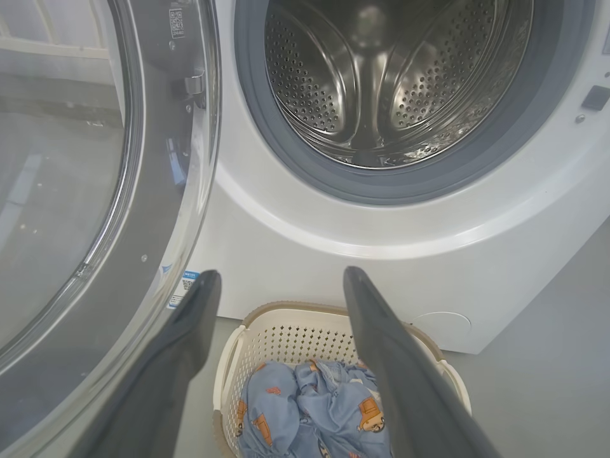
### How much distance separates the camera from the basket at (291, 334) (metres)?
roughly 0.493 metres

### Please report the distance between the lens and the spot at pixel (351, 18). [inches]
roughly 20.6 inches

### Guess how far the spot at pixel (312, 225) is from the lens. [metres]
roughly 0.423 metres

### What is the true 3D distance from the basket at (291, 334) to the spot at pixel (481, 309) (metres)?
roughly 0.287 metres

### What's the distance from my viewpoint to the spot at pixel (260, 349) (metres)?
roughly 0.486 metres

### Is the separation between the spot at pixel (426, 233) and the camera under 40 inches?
yes

